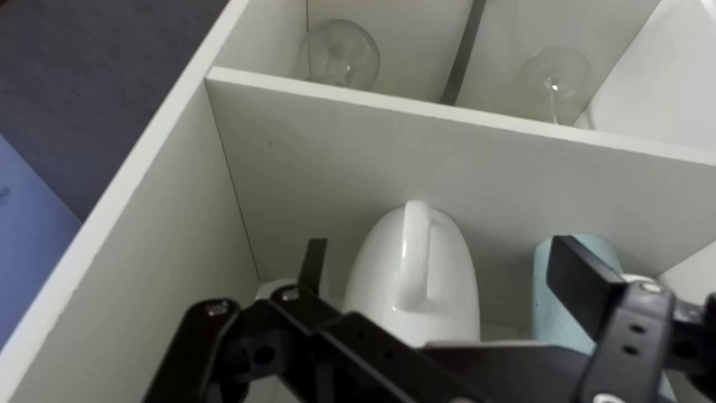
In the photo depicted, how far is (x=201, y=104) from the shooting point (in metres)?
0.236

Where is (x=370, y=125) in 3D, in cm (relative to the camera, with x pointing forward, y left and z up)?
(24.5, -0.6, 4.7)

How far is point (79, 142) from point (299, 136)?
2576mm

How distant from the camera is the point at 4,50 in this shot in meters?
1.888

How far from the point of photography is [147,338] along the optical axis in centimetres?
21.9

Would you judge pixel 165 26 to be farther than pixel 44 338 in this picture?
Yes

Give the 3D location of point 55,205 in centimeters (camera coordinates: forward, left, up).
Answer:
(258.7, 191.5, -1.0)

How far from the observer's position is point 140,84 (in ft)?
6.526

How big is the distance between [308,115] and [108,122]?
2349mm

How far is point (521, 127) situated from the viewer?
9.22 inches

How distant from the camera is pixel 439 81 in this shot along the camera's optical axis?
0.508m

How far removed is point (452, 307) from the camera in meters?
0.234

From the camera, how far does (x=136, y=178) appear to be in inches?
7.32

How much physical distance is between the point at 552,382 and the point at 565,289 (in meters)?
0.071

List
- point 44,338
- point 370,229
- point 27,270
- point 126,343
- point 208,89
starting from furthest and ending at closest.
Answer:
point 27,270 > point 370,229 > point 208,89 > point 126,343 > point 44,338

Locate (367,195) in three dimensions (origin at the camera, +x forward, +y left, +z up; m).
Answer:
(0.300, -0.006, 0.006)

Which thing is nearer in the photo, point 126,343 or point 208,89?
point 126,343

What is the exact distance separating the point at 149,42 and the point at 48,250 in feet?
5.198

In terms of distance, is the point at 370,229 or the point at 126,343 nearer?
the point at 126,343

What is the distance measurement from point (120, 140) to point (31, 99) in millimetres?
441

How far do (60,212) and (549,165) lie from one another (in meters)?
3.133

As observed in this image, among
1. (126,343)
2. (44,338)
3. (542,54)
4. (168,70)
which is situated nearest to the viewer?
(44,338)

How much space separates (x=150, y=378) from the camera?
0.231 meters
